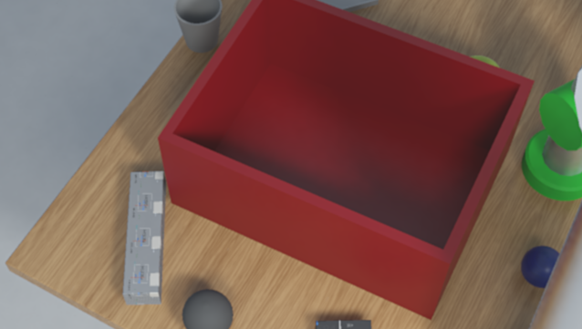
Measured from the camera, the point at (575, 191) is 134 cm away.
Judging by eye, the point at (247, 217) is 128 cm from the camera.
The z-distance from the camera to the ball at pixel (207, 314) is 120 cm.
The estimated depth of the cup at pixel (199, 12) from the camera is 150 cm.
In this image, the depth of the point at (465, 96) is roughly 133 cm.
